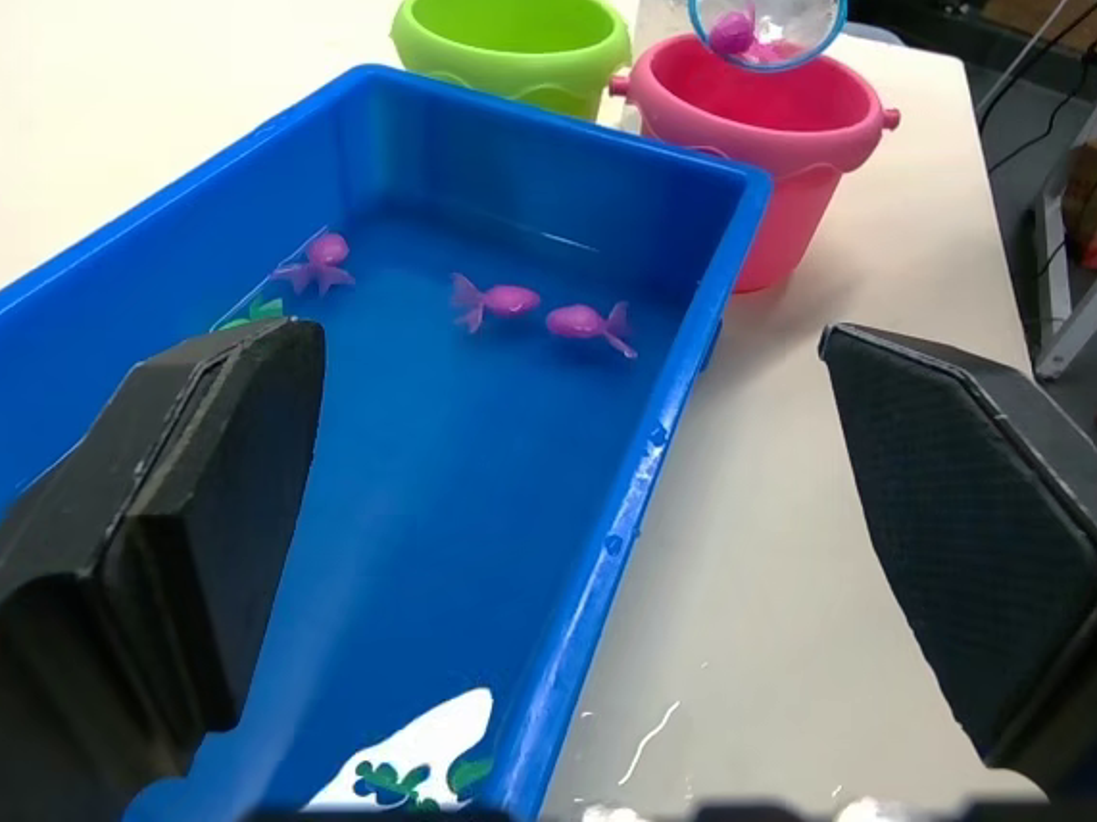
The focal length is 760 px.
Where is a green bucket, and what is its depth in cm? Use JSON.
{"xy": [521, 39], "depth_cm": 41.7}
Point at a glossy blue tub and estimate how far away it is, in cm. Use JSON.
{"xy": [487, 465], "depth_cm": 26.7}
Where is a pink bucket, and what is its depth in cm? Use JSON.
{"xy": [815, 106], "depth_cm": 36.7}
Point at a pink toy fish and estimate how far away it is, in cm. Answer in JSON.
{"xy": [508, 298], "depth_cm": 32.3}
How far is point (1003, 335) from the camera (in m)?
0.36
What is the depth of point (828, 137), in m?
0.31
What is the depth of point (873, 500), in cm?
8.9
